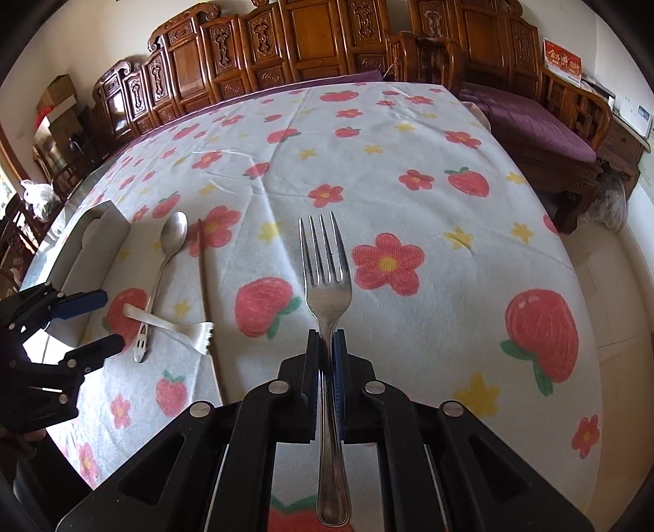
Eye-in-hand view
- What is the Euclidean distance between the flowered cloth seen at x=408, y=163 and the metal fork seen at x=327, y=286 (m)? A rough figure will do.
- 0.19 meters
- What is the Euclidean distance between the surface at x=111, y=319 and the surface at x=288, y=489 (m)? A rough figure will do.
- 0.25 meters
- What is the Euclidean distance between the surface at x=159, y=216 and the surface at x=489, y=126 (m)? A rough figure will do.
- 0.79 meters
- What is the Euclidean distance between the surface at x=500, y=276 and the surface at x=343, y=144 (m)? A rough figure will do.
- 0.24 meters
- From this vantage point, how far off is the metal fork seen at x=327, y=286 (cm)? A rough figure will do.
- 14 centimeters
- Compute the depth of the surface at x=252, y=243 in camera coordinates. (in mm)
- 217 millimeters
